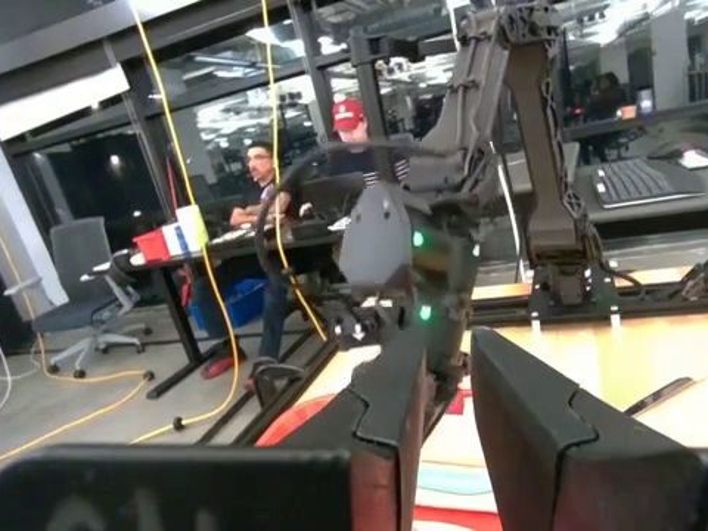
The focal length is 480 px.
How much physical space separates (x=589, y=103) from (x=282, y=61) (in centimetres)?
222.7

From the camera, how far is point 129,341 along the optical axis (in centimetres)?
364.2

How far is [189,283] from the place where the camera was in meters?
3.110

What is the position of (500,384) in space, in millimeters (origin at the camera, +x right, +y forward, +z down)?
(25, 80, 21)

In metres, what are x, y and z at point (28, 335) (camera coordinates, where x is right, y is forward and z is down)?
(-2.642, 4.145, 0.574)

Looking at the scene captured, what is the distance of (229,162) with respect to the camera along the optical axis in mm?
3840

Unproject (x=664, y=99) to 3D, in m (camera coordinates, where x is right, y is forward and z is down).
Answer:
(2.104, 3.024, -1.129)

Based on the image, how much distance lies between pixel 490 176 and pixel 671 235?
26.46 inches

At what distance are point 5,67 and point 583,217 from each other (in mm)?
4603

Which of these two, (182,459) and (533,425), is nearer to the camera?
(182,459)

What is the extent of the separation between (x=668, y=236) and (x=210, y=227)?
83.83 inches

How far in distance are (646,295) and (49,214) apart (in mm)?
4726

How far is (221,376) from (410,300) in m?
2.645

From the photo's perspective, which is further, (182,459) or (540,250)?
(540,250)

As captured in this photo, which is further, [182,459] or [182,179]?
[182,179]

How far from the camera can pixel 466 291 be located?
1.334 feet

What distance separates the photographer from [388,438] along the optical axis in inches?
2.36

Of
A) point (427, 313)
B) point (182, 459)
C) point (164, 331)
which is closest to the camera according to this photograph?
point (182, 459)

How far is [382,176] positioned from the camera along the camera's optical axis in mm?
1143

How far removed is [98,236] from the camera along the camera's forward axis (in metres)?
3.517

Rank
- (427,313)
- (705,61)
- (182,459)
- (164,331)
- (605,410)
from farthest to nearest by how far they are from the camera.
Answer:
(164,331), (705,61), (427,313), (605,410), (182,459)

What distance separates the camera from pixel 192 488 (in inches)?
1.47

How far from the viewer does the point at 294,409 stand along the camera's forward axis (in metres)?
0.586
